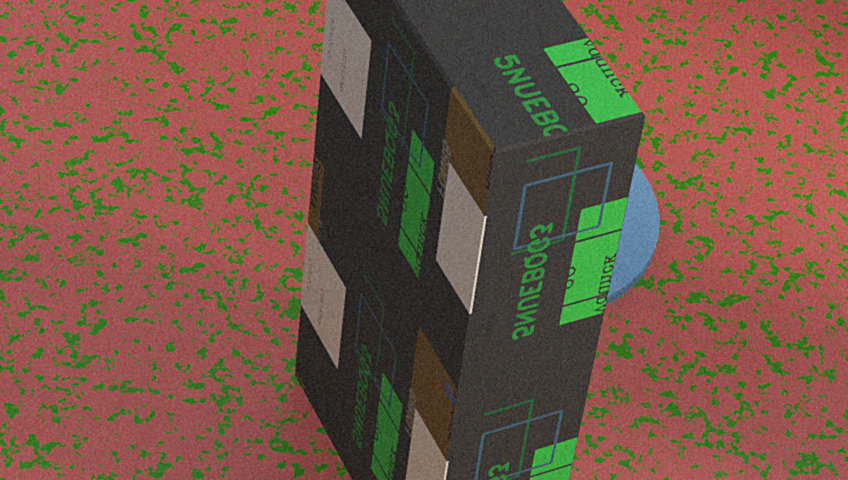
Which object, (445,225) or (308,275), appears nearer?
(445,225)

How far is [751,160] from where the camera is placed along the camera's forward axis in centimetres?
84.3

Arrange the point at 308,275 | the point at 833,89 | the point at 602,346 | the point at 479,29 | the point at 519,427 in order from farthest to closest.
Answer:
the point at 833,89 > the point at 602,346 > the point at 308,275 > the point at 519,427 > the point at 479,29

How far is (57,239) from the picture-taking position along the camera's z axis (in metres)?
0.79

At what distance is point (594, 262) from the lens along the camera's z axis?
62.5 cm

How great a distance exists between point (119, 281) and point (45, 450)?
0.227ft

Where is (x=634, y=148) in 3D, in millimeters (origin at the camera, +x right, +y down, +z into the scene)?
(49, -21, 601)

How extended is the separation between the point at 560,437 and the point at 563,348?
37 millimetres

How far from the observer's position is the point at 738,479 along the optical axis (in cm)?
74.7

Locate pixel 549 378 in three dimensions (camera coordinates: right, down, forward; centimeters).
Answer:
(3.2, 3.5, 65.2)

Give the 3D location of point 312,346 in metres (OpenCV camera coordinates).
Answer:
(-0.032, 0.030, 0.736)

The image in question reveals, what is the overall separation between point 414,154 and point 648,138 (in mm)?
233

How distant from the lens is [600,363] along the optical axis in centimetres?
77.4

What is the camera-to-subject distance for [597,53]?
1.990ft

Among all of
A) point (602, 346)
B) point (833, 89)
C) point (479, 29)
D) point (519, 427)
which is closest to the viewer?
point (479, 29)

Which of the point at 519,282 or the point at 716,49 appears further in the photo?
the point at 716,49

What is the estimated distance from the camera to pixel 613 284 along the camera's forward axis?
2.598ft

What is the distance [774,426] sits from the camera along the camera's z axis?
2.502ft

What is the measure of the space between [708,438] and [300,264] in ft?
0.45

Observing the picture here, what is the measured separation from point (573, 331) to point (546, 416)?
3.2 cm

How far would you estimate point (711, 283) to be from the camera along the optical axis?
0.80m

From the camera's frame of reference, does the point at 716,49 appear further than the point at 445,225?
Yes

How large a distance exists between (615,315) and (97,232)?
161 mm
